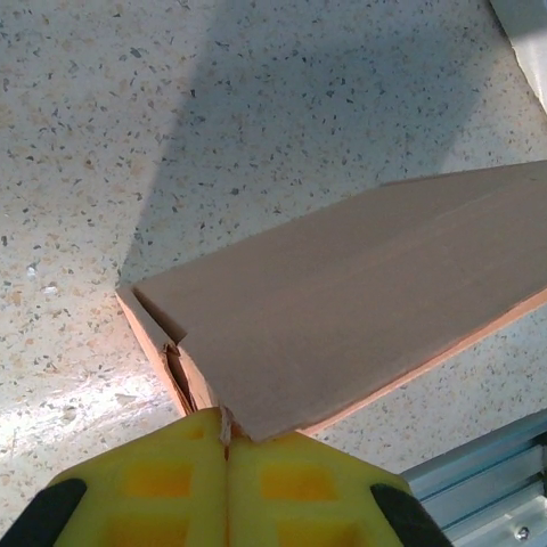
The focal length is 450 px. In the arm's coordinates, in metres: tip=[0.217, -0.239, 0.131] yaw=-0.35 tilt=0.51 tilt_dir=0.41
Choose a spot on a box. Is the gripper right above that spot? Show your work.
Box: at (288, 327)
Going straight down, the gripper lands at: (134, 321)
Error right in the picture ≈ 0.018 m
Error up in the picture ≈ 0.020 m
Picture right, in the arm's axes = (cos(yaw), sin(yaw)) = (cos(-0.35), sin(-0.35)) = (0.939, -0.343)
Picture up, in the arm's axes = (-sin(yaw), cos(yaw)) = (0.343, 0.939)
Move = error right × picture right + error up × picture up = 0.018 × (0.939, -0.343) + 0.020 × (0.343, 0.939) = (0.024, 0.013) m
Target = tip + move = (0.217, -0.239) + (0.024, 0.013) = (0.241, -0.226) m
Distance to move = √(0.024² + 0.013²) = 0.027 m
Lined up (within 0.02 m)? 0.027 ≥ 0.02, so no
